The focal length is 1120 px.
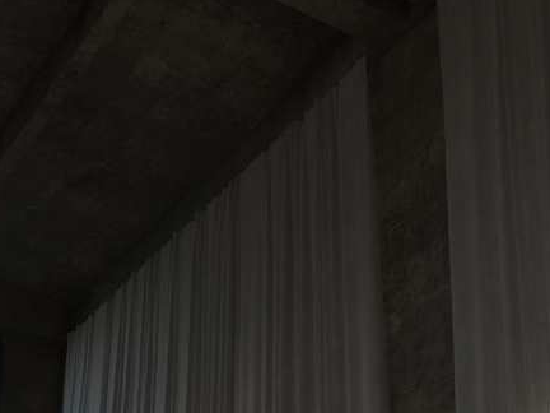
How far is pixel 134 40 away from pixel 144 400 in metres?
4.36

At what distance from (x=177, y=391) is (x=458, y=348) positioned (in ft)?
17.0

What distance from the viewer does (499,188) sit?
9.16 meters

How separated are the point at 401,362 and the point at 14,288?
359 inches

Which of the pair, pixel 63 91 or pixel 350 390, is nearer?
pixel 350 390

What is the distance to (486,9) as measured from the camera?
10.2 metres

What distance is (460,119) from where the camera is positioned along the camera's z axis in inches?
395

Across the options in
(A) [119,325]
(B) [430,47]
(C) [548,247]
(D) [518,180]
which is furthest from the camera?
(A) [119,325]

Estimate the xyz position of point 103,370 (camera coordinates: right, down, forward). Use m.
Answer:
(-2.39, 2.24, 15.48)

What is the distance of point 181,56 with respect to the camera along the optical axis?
1288 centimetres

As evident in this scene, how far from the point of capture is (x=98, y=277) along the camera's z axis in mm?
17104

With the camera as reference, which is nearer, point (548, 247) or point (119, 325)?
point (548, 247)

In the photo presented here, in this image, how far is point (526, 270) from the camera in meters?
8.64

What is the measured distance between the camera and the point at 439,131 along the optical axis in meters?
10.5

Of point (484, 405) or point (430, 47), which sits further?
point (430, 47)

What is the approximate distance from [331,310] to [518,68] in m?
2.81

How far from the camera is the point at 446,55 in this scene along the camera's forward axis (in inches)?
414

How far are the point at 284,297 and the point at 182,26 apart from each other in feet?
10.1

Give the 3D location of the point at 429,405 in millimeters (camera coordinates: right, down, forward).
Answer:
(1312, 1659, 9366)

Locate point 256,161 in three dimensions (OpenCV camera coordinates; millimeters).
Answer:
(-214, -495, 13247)

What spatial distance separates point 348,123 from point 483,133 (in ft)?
7.29

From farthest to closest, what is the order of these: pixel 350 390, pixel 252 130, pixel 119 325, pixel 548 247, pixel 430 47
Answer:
pixel 119 325 → pixel 252 130 → pixel 430 47 → pixel 350 390 → pixel 548 247

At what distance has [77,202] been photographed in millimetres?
15349
